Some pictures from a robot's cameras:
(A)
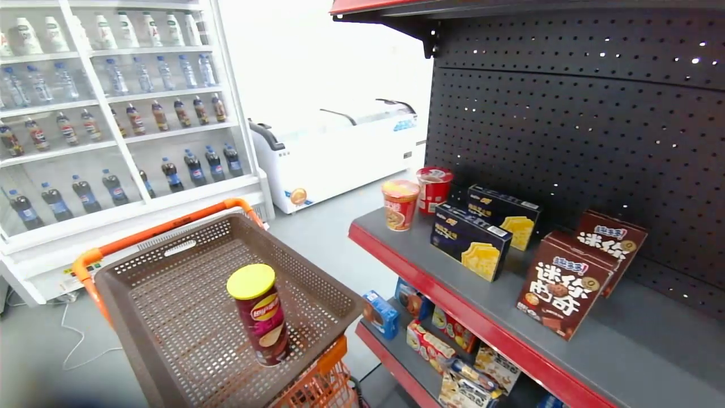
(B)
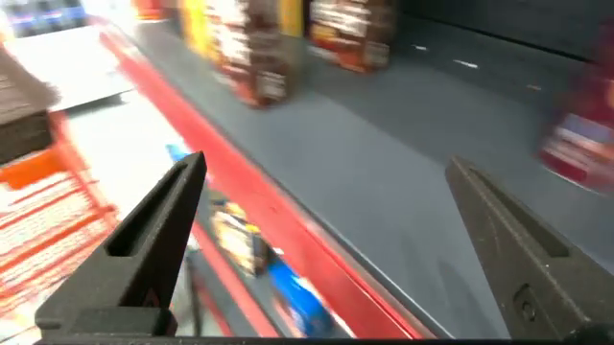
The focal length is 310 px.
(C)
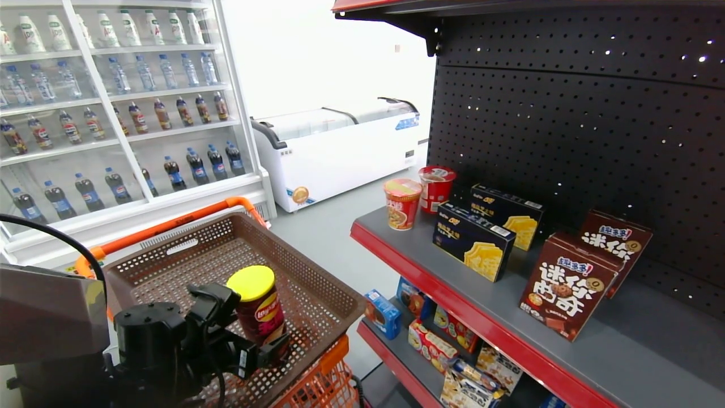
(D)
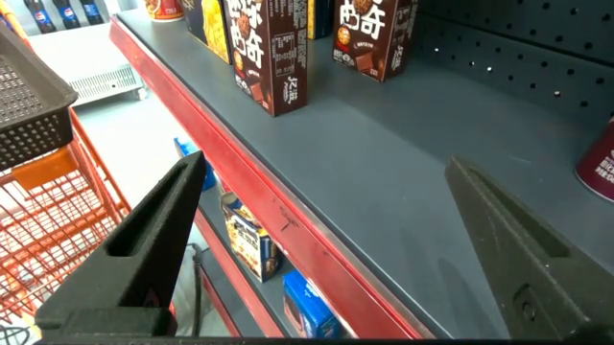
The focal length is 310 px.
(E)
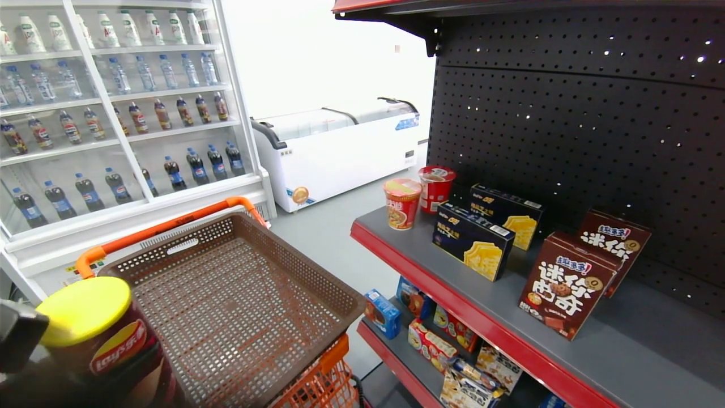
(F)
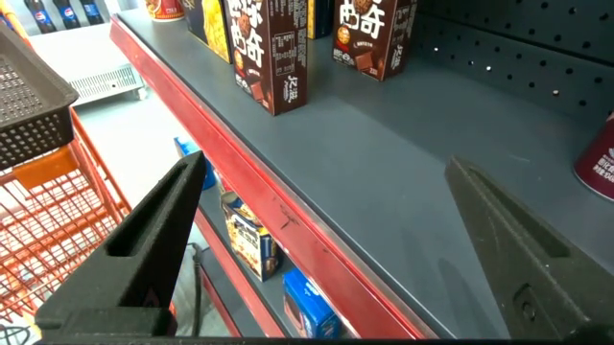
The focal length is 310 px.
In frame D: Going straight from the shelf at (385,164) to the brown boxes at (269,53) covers 14.9 centimeters.
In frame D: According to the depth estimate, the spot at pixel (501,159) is 28.8 centimeters from the camera.
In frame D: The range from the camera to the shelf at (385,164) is 28.6 centimeters.
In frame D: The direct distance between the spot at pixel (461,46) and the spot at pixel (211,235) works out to 60.7 centimeters.
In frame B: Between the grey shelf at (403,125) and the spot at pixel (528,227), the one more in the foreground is the spot at pixel (528,227).
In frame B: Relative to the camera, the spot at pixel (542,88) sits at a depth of 35.0 centimeters.
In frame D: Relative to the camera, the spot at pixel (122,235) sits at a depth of 8.1 centimeters.
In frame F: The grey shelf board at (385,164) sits 28.6 centimeters from the camera.
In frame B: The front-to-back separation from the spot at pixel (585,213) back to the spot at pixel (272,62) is 8.2 centimeters.
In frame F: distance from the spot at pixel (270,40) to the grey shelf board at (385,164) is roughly 15.4 centimeters
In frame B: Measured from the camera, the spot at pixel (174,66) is 42.5 centimeters away.
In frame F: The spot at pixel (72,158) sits 51.4 centimeters from the camera.
